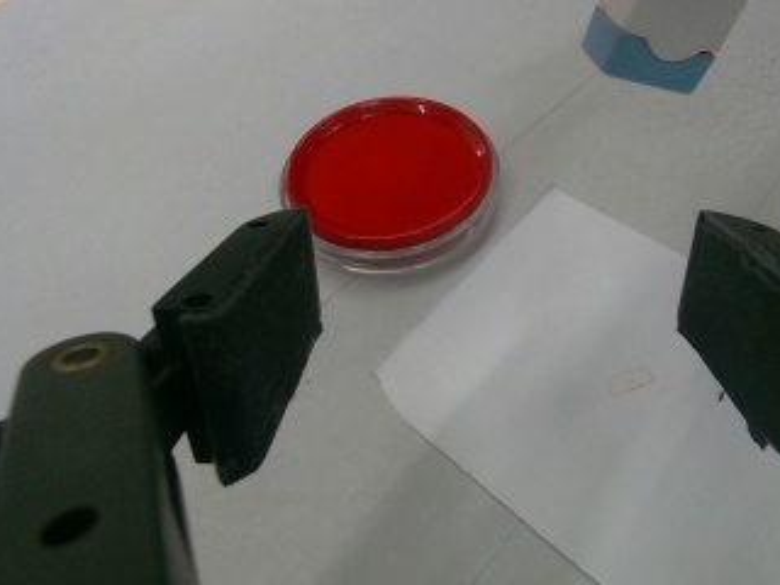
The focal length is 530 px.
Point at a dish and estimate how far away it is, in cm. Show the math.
Pixel: (388, 181)
Opposite edges: (281, 184), (493, 184)
Span in pixels = 493 − 281 = 212 px
Real span ≈ 7.5 cm
Distance from the camera = focal length × real span / span in pixels = 530 × 7.5 / 212 = 18.8 cm
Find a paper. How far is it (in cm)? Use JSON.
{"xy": [630, 403], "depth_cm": 15.5}
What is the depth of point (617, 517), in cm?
13.8
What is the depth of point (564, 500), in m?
0.140
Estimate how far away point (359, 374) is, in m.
0.163
